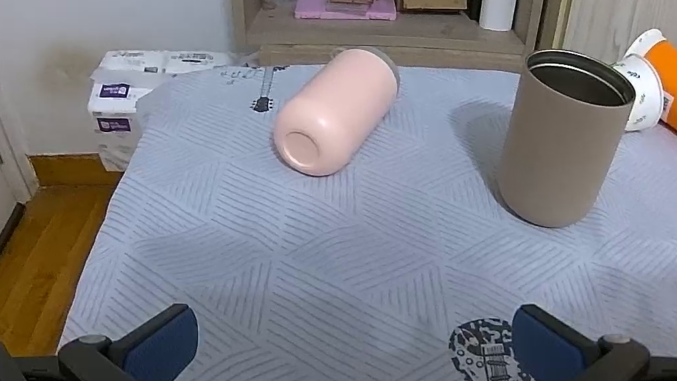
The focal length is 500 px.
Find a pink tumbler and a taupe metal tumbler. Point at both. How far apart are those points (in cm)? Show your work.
Pink tumbler: pixel (330, 117), depth: about 33.0 cm
Taupe metal tumbler: pixel (573, 102), depth: about 25.8 cm
Difference in the image plane: about 14.0 cm
Depth difference = 33.0 - 25.8 = 7.2 cm
Total distance = sqrt(difference in the image plane^2 + depth difference^2) = sqrt(14.0^2 + 7.2^2) = 15.7 cm
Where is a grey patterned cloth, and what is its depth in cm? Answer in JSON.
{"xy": [356, 300], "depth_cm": 27.6}
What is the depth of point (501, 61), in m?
0.752
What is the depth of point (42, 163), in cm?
135.9
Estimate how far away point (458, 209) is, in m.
0.338
